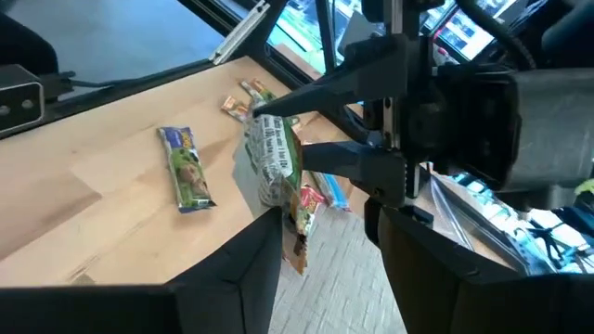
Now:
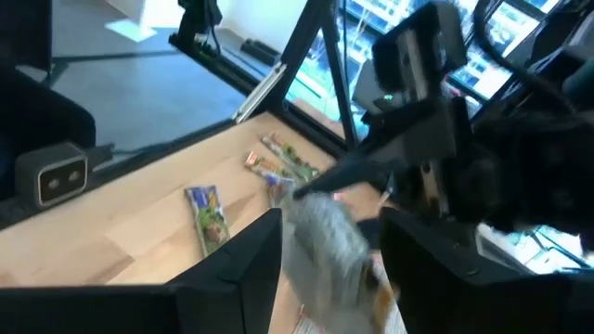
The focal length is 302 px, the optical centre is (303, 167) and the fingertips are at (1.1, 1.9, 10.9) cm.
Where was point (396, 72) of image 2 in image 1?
[380, 4]
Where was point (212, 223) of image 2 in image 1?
[185, 163]
